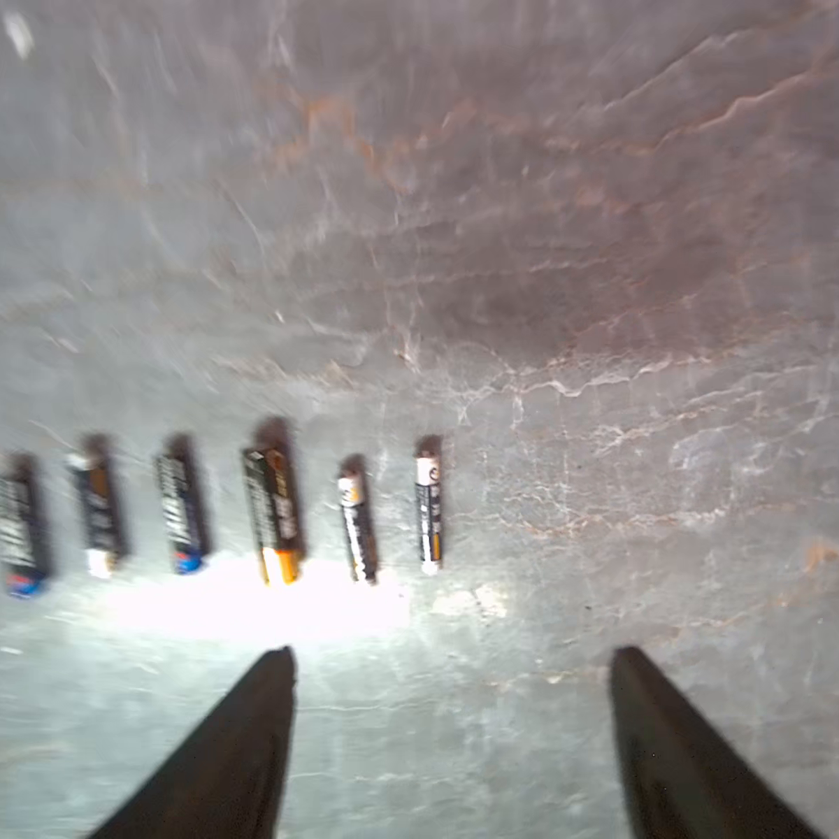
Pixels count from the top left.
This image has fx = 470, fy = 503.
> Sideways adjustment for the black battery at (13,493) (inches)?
Left 6.2 in.
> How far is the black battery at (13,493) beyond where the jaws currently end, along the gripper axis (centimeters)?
Approx. 7.6 cm.
